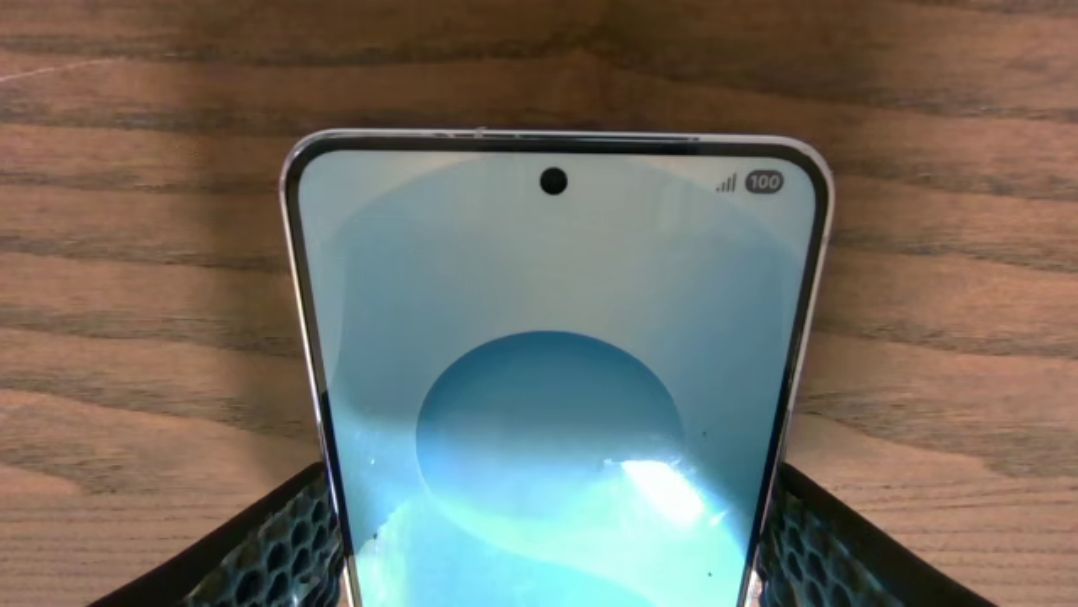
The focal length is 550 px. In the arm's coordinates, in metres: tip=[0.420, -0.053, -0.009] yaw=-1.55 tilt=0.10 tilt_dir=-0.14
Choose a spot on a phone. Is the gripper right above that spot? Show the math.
Phone: pixel (556, 279)
Going straight down, the gripper lands at: (537, 497)
Error right in the picture ≈ 0.002 m
Error up in the picture ≈ 0.043 m
Picture right, in the arm's axes = (cos(yaw), sin(yaw)) = (cos(-1.55), sin(-1.55)) = (0.021, -1.000)
Picture up, in the arm's axes = (-sin(yaw), cos(yaw)) = (1.000, 0.021)
Move = error right × picture right + error up × picture up = 0.002 × (0.021, -1.000) + 0.043 × (1.000, 0.021) = (0.043, -0.001) m
New position = tip + move = (0.420, -0.053) + (0.043, -0.001) = (0.463, -0.054) m
Distance to move = √(0.043² + (-0.001)²) = 0.043 m
Lined up (within 0.02 m)? 0.043 ≥ 0.02, so no
